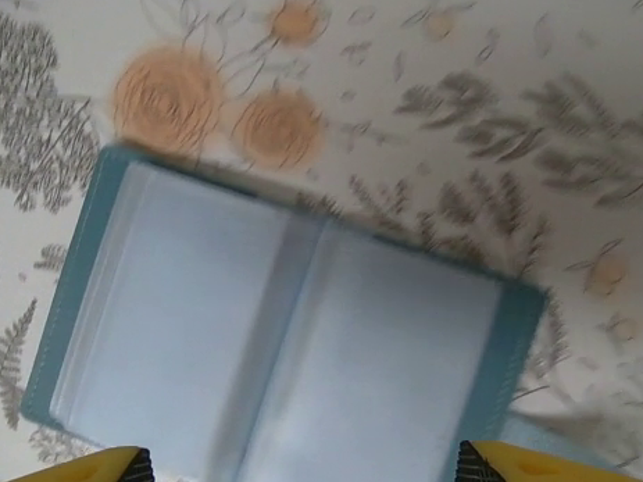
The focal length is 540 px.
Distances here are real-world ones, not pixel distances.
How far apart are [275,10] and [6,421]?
7.13 inches

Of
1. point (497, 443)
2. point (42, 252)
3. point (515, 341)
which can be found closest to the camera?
point (497, 443)

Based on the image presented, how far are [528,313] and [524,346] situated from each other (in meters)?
0.011

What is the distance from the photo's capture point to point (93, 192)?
0.189 metres

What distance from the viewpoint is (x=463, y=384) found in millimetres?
173

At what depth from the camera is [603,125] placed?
0.182 metres

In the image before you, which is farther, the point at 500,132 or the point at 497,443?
the point at 500,132

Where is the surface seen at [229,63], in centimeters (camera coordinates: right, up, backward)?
(-3.3, 6.3, -19.3)

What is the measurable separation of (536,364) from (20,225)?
0.627 feet

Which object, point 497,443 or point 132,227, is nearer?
point 497,443

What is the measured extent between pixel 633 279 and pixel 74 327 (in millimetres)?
190

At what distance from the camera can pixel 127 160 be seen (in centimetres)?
18.7

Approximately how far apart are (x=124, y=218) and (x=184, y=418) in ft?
0.235

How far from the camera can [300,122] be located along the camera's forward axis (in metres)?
0.190

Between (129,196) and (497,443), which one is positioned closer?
(497,443)

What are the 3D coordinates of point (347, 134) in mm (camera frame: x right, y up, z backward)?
(9, 37, -189)

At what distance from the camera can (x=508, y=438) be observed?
181 millimetres

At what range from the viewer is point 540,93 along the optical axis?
0.184 meters

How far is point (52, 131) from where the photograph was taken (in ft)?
0.649

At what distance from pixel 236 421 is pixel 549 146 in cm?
13.9

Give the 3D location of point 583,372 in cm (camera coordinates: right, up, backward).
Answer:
(8.7, -4.4, -18.0)

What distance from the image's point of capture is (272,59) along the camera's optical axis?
19.2 cm

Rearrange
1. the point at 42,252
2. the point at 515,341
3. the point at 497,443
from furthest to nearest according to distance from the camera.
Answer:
the point at 42,252 > the point at 515,341 > the point at 497,443
